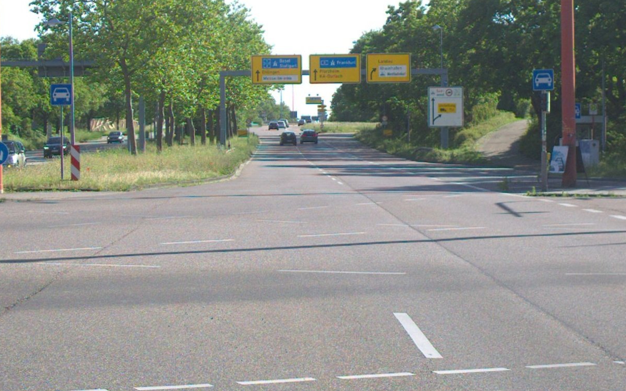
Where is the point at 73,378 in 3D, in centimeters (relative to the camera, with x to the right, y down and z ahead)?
(-156, 118, 1158)

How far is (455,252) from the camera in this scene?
927 inches

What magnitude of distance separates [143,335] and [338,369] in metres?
2.36

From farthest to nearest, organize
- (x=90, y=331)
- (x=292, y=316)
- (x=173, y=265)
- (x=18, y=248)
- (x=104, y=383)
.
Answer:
(x=18, y=248)
(x=173, y=265)
(x=292, y=316)
(x=90, y=331)
(x=104, y=383)

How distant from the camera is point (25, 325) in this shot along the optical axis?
1447cm

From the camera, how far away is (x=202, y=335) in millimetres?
13919

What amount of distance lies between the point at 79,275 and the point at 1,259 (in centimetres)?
272

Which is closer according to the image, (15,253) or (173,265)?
(173,265)

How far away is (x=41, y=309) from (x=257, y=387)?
204 inches

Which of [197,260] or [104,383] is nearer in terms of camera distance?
[104,383]

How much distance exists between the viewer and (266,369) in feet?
39.5

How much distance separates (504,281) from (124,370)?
8.25 metres

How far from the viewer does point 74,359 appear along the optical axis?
1252cm

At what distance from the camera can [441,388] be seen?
11.4 meters

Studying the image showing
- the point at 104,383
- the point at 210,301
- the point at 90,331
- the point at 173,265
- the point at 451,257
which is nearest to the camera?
the point at 104,383

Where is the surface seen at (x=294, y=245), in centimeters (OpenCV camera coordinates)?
(-26, 71, 2527)

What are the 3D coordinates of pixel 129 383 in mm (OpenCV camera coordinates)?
(-1173, 1192, 11359)

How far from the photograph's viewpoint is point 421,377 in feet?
38.8

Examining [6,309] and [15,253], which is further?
[15,253]

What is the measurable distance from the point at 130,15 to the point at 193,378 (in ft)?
223

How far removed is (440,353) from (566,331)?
70.6 inches

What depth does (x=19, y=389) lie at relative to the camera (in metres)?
11.1

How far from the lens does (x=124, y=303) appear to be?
1647 cm
